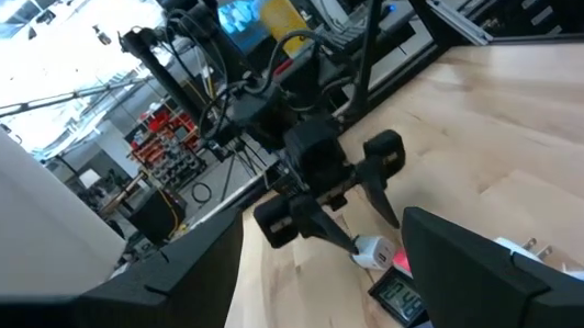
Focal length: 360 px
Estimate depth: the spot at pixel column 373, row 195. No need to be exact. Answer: Along the camera's viewing axis, the spot at pixel column 373, row 195 is 15 in out.
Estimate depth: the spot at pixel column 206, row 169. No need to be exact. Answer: Along the camera's viewing axis, the spot at pixel column 206, row 169 is 167 in out.
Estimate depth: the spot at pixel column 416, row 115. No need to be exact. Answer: Along the camera's viewing axis, the spot at pixel column 416, row 115 is 23 in out.
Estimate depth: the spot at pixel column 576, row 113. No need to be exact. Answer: Along the camera's viewing axis, the spot at pixel column 576, row 113 is 13 in out.
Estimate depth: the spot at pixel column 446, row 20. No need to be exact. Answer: Along the camera's viewing axis, the spot at pixel column 446, row 20 is 26 in out.
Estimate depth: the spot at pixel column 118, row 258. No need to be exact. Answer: Along the camera's viewing axis, the spot at pixel column 118, row 258 is 15 in out.
